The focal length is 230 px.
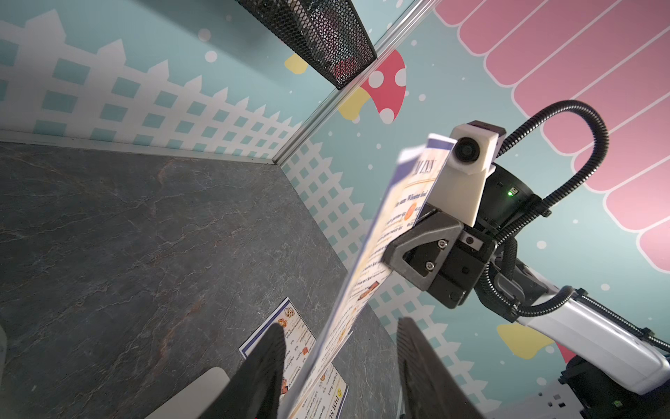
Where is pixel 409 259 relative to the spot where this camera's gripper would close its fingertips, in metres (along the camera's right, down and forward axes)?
(0.063, -0.005, 0.110)

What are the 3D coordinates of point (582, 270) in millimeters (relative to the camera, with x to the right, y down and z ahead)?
(601, 154, 575)

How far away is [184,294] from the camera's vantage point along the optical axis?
343 mm

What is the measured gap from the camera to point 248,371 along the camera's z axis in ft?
0.223

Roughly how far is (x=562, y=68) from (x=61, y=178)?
0.974 m

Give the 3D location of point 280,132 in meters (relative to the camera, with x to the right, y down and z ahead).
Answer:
(-0.183, -0.211, 0.738)

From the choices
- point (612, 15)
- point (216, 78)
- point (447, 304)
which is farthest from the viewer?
point (612, 15)

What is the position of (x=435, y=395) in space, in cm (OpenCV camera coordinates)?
(2.5, 4.6, 6.0)

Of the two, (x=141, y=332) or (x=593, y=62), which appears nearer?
(x=141, y=332)

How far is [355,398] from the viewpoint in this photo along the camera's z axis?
475 millimetres

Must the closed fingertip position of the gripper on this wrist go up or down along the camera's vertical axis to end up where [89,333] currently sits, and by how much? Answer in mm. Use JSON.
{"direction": "down", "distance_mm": 79}

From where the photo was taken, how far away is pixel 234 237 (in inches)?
18.74

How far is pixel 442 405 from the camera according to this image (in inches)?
2.25

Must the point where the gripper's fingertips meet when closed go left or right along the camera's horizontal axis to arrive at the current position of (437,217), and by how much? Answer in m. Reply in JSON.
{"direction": "right", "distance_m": 0.085}

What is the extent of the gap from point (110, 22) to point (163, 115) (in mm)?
162

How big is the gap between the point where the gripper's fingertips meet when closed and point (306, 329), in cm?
43.7

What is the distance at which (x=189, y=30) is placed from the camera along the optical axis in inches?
14.29

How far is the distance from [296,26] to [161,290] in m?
0.366

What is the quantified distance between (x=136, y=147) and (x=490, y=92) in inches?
32.18

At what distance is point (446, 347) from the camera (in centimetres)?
70.7

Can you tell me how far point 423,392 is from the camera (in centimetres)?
6.8

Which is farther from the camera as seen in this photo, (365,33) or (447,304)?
(365,33)

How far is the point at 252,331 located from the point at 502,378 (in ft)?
2.327

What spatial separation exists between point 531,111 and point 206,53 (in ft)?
2.418

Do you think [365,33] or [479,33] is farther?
[479,33]

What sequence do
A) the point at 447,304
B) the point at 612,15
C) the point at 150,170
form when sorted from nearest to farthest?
the point at 447,304, the point at 150,170, the point at 612,15

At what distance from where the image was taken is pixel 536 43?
57.3cm
